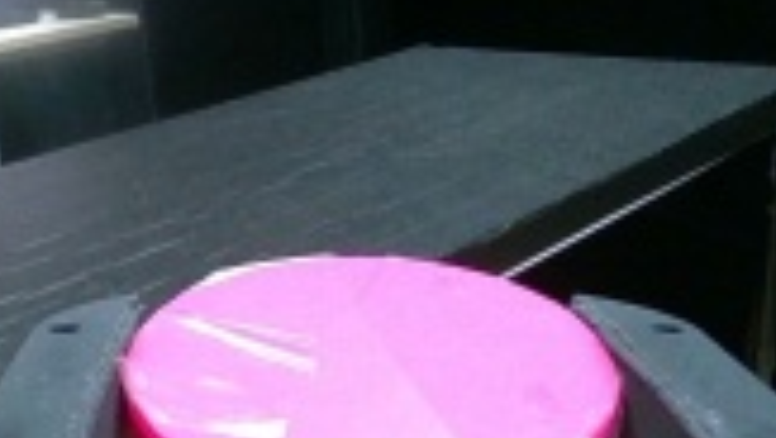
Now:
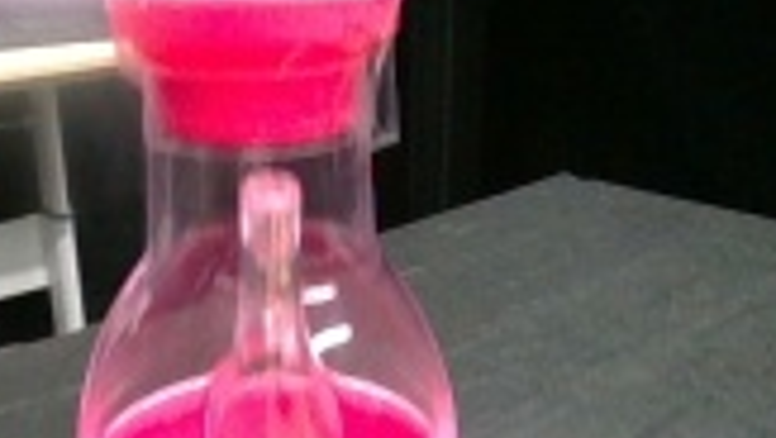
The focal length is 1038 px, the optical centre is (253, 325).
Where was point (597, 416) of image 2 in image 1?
[409, 174]
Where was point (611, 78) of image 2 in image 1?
[508, 15]
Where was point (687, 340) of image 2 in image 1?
[495, 129]
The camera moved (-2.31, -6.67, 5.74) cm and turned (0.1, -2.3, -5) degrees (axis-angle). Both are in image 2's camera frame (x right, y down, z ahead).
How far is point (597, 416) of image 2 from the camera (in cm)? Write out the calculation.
Same point in image 1: (409, 174)
Lens distortion: small
Without the rotation = (409, 174) rotated by (-0.1, 2.3, 5) degrees = (464, 191)
Parallax in y = 191 - 416 = -225 px
Pixels from centre = 191 - 325 = -134 px
Depth = (focal length · move down - pixels from centre · move ahead) / parallax = (1038 · (-6.67) - (-134) · 5.74) / (-225) = (-6923.46 - (-769.16)) / (-225) = -6154.3 / (-225) = 27.4 cm
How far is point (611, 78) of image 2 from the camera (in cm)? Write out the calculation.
Same point in image 1: (508, 15)
Lens distortion: small
Without the rotation = (508, 15) rotated by (-0.1, 2.3, 5) degrees = (579, 39)
Parallax in y = 39 - 78 = -39 px
Pixels from centre = 39 - 325 = -286 px
Depth = (focal length · move down - pixels from centre · move ahead) / parallax = (1038 · (-6.67) - (-286) · 5.74) / (-39) = (-6923.46 - (-1641.64)) / (-39) = -5281.82 / (-39) = 135.4 cm
